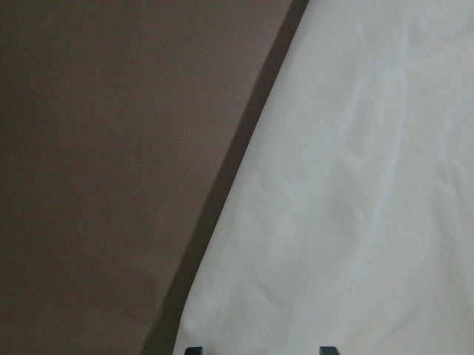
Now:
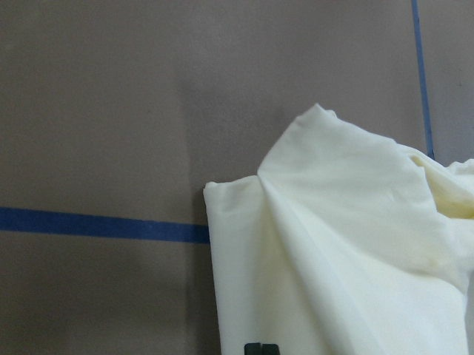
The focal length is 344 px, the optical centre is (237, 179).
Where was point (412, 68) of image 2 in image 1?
out of view
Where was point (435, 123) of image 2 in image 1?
out of view
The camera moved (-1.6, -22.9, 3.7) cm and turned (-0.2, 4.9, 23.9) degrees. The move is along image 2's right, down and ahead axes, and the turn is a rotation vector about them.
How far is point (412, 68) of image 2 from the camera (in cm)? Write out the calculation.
In image 1: out of view, so can't triangulate
Depth ≈ 33.9 cm
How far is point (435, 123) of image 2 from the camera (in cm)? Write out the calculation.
In image 1: out of view, so can't triangulate
Depth ≈ 34.0 cm
